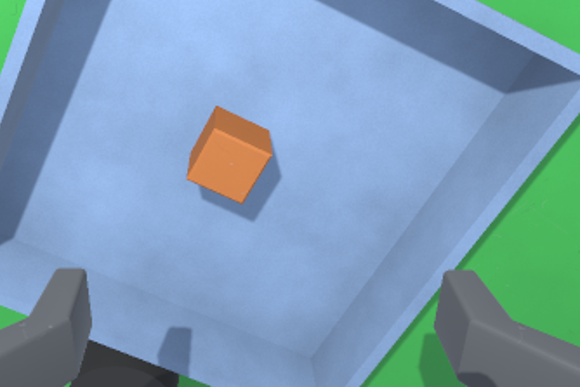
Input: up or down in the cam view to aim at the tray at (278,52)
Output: Up
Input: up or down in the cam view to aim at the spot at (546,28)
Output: Up
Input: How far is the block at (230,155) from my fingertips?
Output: 8.2 centimetres
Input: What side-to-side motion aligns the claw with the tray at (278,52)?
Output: Right 1.2 centimetres
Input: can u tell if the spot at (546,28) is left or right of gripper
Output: Right
